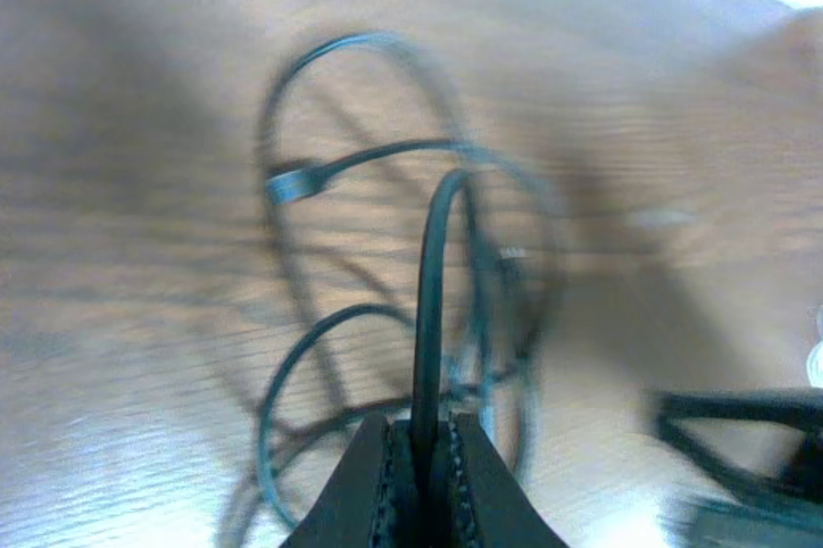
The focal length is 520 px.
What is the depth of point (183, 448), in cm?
20.5
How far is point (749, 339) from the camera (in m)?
0.477
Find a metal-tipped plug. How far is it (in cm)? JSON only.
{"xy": [296, 181], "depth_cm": 25.1}
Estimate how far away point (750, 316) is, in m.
0.486
